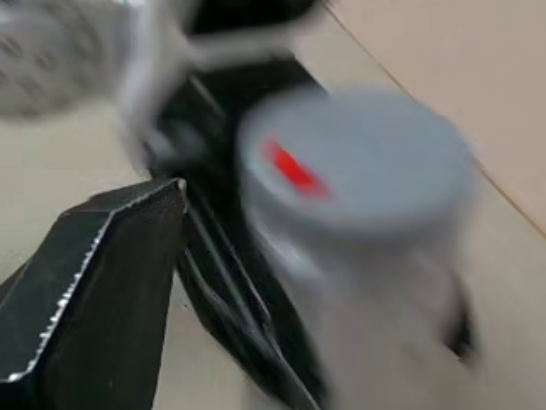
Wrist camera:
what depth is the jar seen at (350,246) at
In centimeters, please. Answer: roughly 12.5 cm
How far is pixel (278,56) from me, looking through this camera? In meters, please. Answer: roughly 0.203 m
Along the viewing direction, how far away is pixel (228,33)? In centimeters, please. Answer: roughly 17.8 cm
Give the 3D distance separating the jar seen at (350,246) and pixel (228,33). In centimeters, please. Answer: roughly 8.0 cm
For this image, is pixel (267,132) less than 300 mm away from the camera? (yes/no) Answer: yes
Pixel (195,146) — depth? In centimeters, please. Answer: roughly 18.0 cm
